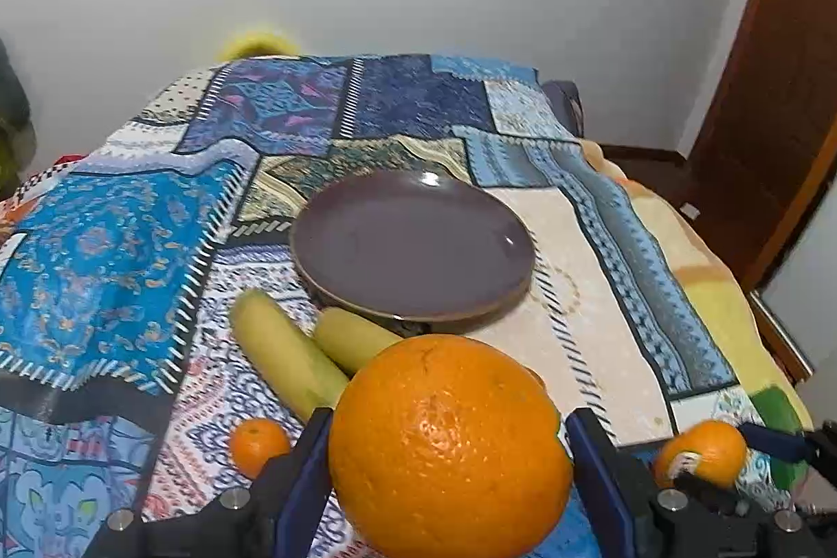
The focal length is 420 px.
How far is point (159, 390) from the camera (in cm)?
21.6
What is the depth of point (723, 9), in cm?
140.5
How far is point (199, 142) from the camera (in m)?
0.400
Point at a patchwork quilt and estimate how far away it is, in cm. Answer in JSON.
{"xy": [102, 379], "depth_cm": 19.2}
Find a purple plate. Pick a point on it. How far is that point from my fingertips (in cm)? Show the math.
Where the fingertips would meet: pixel (455, 416), depth ≈ 13.1 cm
Purple plate: pixel (387, 242), depth ≈ 33.9 cm
Forward = object depth − fingertip depth = 33.9 − 13.1 = 20.8 cm
Right of the fingertips ≈ -5.6 cm
Down from the fingertips ≈ -8.6 cm
Straight-line distance = √(forward² + right² + down²) = √(20.8² + (-5.6)² + (-8.6)²) = 23.2 cm
